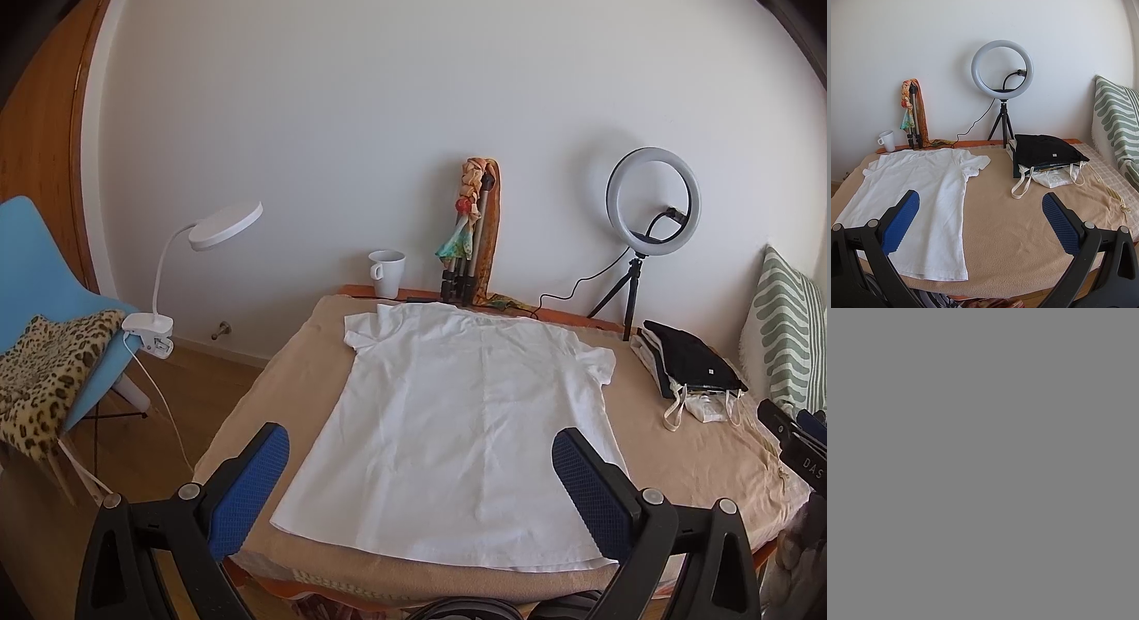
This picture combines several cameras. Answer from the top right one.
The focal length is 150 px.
Seen from the camera, the beige blanket at [1015, 227] lies at a depth of 31 cm.
The surface at [1104, 189] appears at a camera distance of 37 cm.
Measured in 3D, the distance from the beige blanket at [1015, 227] to the cream tote bag at [1051, 178] is 21 cm.
Taking depth into account, the black folded garment at [1046, 150] and the surface at [987, 139] are 34 cm apart.
